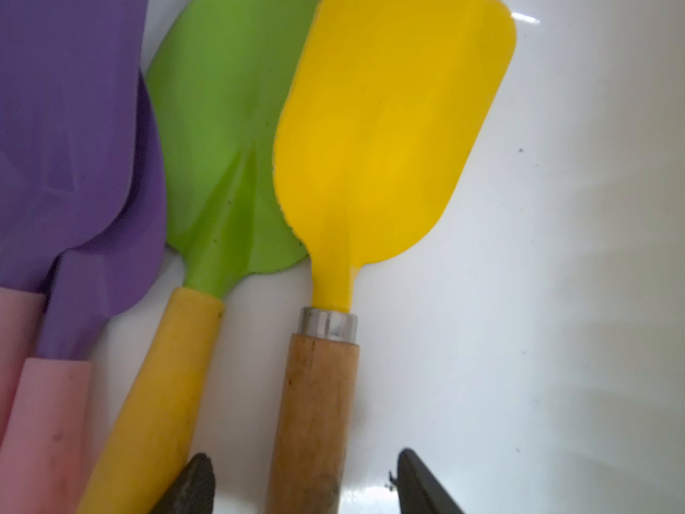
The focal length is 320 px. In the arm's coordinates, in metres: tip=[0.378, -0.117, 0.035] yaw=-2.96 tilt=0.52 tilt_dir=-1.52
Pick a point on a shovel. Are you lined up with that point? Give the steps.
Shovel: pixel (404, 60)
Spot straight below the gripper: (305, 466)
Error right in the picture: about 0.028 m
Error up in the picture: about 0.108 m
Picture right, in the arm's axes = (cos(yaw), sin(yaw)) = (cos(-2.96), sin(-2.96)) = (-0.984, -0.181)
Picture up, in the arm's axes = (-sin(yaw), cos(yaw)) = (0.181, -0.984)
Move = error right * picture right + error up * picture up = 0.028 * (-0.984, -0.181) + 0.108 * (0.181, -0.984) = (-0.008, -0.111) m
Target = tip + move = (0.378, -0.117) + (-0.008, -0.111) = (0.370, -0.228) m
Distance to move = sqrt((-0.008)^2 + (-0.111)^2) = 0.111 m
Lined up (within 0.02 m)? 0.111 >= 0.02, so no
